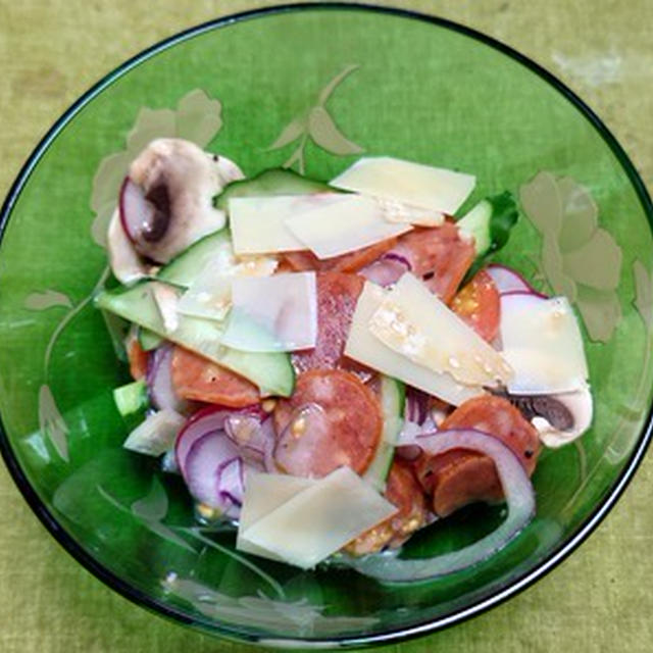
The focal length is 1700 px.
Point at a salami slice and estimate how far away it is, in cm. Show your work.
Location: (472, 466)
Opposite edges: (433, 509), (517, 410)
Size in pixels = √((517 - 433)² + (509 - 410)²) = 130 px
Actual size ≈ 3.9 cm
Depth = focal length · actual size / size in pixels = 1700 · 3.9 / 130 = 51.0 cm
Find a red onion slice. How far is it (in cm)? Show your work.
Location: (479, 548)
Opposite edges: (401, 581), (515, 456)
Size in pixels = √((515 - 401)² + (581 - 456)²) = 169 px
Actual size ≈ 5.0 cm
Depth = focal length · actual size / size in pixels = 1700 · 5.0 / 169 = 50.3 cm
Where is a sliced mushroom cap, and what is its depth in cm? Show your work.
Location: (173, 197)
Opposite edges: (139, 253), (202, 150)
Size in pixels = √((202 - 139)² + (253 - 150)²) = 121 px
Actual size ≈ 3.9 cm
Depth = focal length · actual size / size in pixels = 1700 · 3.9 / 121 = 54.8 cm
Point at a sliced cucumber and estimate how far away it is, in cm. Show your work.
Location: (201, 339)
Opposite edges: (103, 292), (293, 384)
Size in pixels = √((293 - 103)² + (384 - 292)²) = 211 px
Actual size ≈ 6.4 cm
Depth = focal length · actual size / size in pixels = 1700 · 6.4 / 211 = 51.6 cm
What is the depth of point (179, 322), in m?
0.517
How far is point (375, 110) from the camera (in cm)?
58.4
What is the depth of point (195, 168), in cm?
55.1
